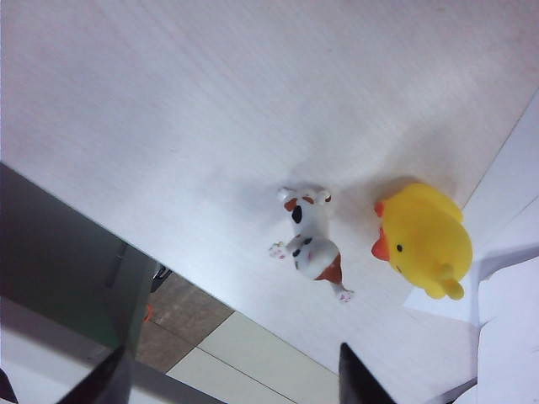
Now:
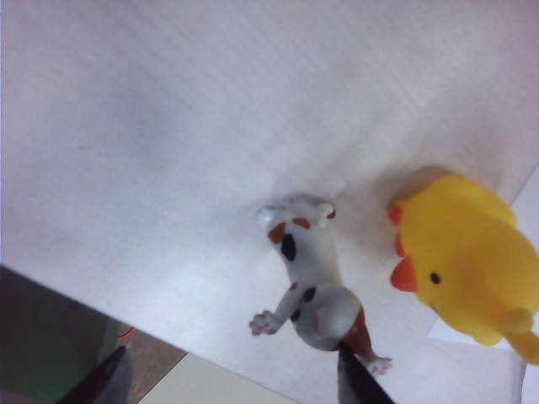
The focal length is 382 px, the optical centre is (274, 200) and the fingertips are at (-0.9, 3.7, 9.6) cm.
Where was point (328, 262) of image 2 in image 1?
[322, 225]
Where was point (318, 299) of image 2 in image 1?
[312, 243]
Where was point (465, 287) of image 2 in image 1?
[417, 252]
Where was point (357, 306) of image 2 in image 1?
[336, 252]
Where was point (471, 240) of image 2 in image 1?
[424, 224]
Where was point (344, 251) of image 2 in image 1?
[343, 233]
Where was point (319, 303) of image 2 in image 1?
[312, 245]
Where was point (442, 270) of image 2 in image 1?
[404, 242]
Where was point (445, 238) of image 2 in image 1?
[408, 223]
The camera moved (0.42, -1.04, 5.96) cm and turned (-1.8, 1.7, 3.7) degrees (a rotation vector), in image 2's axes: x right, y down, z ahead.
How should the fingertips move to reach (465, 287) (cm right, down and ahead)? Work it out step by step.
Same point in image 1: (417, 252)
Lens distortion: small
Corrected for the turn = (417, 252) rotated by (1.8, -1.7, -3.7) degrees = (406, 231)
Parallax in x = 406 − 465 = -59 px
Pixels from centre = 406 − 274 = 132 px
Depth = (focal length × move right − pixels from centre × move ahead) ÷ parallax = (382 × 0.42 − 132 × 5.96) ÷ (-59) = (160.44 − 786.72) ÷ (-59) = -626.28 ÷ (-59) = 10.6 cm
Right of the camera = (x − centre x) × depth ÷ focal length = (465 − 274) × 10.6 ÷ 382 = 5.3 cm
Down from the camera = (y − centre y) × depth ÷ focal length = (287 − 200) × 10.6 ÷ 382 = 2.4 cm
From the fingertips = (right, down, depth) − fingertips = (5.3, 2.4, 10.6) − (-0.9, 3.7, 9.6) = (6.2, -1.3, 1.0) cm
Between the fingers? no
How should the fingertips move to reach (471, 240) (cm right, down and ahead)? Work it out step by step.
Same point in image 1: (424, 224)
Lens distortion: small
Corrected for the turn = (424, 224) rotated by (1.8, -1.7, -3.7) degrees = (412, 203)
Parallax in x = 412 − 471 = -59 px
Pixels from centre = 412 − 274 = 138 px
Depth = (focal length × move right − pixels from centre × move ahead) ÷ parallax = (382 × 0.42 − 138 × 5.96) ÷ (-59) = (160.44 − 822.48) ÷ (-59) = -662.04 ÷ (-59) = 11.2 cm
Right of the camera = (x − centre x) × depth ÷ focal length = (471 − 274) × 11.2 ÷ 382 = 5.8 cm
Down from the camera = (y − centre y) × depth ÷ focal length = (240 − 200) × 11.2 ÷ 382 = 1.2 cm
From the fingertips = (right, down, depth) − fingertips = (5.8, 1.2, 11.2) − (-0.9, 3.7, 9.6) = (6.7, -2.5, 1.6) cm
Between the fingers? no
